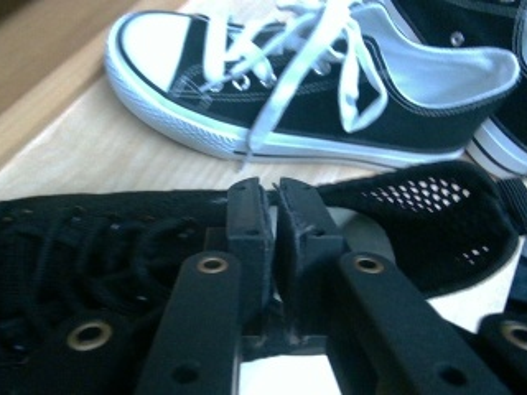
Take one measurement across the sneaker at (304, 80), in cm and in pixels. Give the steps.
Physical size ~ 24.4 cm
Opposite edges: (108, 71), (509, 90)
Size in the image = sqrt((509 - 108)**2 + (90 - 71)**2) = 401 px
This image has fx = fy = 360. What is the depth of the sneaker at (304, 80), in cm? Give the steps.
Depth = focal length * physical size / size in the image = 360 * 24.4 / 401 = 21.9 cm
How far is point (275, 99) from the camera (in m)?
0.202
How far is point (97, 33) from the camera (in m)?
0.259
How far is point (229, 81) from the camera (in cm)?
21.5
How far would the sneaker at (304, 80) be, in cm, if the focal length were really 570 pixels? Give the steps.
Depth = focal length * physical size / size in the image = 570 * 24.4 / 401 = 34.7 cm
